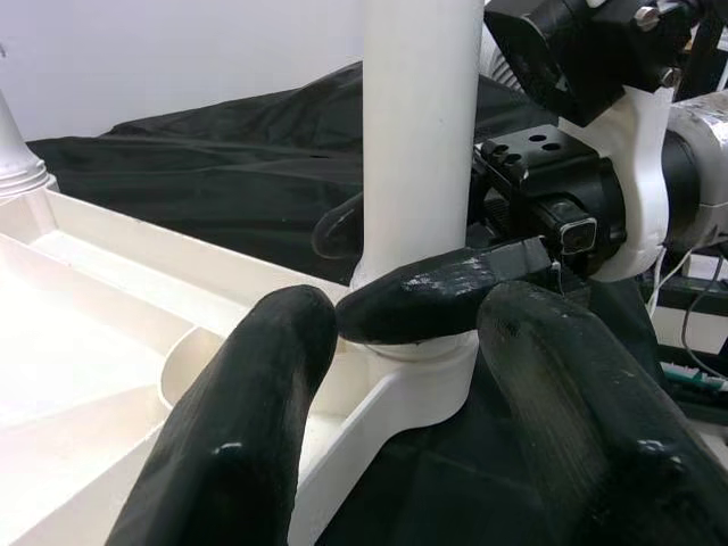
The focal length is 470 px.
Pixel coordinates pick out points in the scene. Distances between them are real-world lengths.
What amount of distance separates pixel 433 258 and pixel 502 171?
0.166 ft

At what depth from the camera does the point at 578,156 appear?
0.490 feet

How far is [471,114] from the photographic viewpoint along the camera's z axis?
138mm

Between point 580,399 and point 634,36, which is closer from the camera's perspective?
point 580,399

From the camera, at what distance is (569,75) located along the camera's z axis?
0.124 m

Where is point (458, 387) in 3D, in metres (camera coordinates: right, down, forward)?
(0.036, 0.046, 0.182)

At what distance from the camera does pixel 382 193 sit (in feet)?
0.477

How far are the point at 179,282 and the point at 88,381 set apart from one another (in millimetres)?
76

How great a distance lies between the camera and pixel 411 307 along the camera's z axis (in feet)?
0.407

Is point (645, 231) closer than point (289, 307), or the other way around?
point (289, 307)

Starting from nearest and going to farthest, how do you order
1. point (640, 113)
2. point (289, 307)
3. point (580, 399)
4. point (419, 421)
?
point (580, 399)
point (289, 307)
point (640, 113)
point (419, 421)

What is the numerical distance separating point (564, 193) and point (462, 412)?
3.95 inches

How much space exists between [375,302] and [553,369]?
65 mm

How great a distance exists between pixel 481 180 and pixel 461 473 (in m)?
0.111

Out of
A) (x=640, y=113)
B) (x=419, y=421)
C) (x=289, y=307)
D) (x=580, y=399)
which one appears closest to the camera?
(x=580, y=399)

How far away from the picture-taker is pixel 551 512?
6.8 centimetres

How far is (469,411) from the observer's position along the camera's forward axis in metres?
0.196

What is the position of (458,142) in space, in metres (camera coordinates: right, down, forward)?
(0.027, -0.038, 0.138)

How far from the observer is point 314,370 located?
0.082m

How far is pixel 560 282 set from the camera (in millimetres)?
139

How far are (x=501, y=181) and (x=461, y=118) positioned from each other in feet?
0.121

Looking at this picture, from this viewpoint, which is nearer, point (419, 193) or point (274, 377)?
point (274, 377)

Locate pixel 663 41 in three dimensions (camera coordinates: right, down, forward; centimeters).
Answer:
(7.2, -5.6, 11.1)
